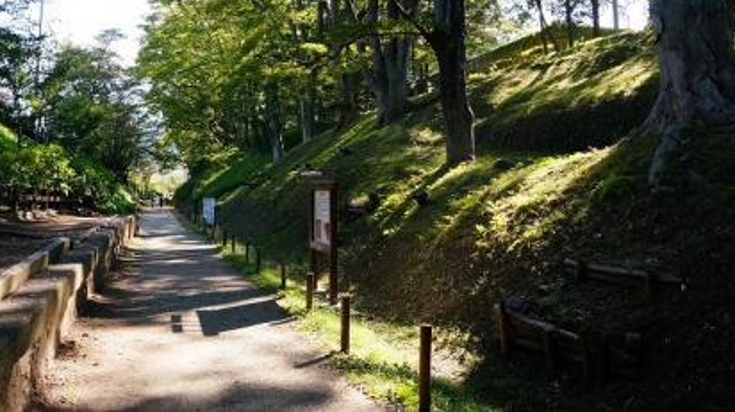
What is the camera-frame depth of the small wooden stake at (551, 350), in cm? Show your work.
Opposite edges: (548, 330), (553, 369)
True size across the view ≈ 37.6 cm
Size in pixels = sqrt((553 - 548)^2 + (369 - 330)^2) = 39 px
Focal length ≈ 700 px
Depth = focal length * true size / size in pixels = 700 * 37.6 / 39 = 674.9 cm
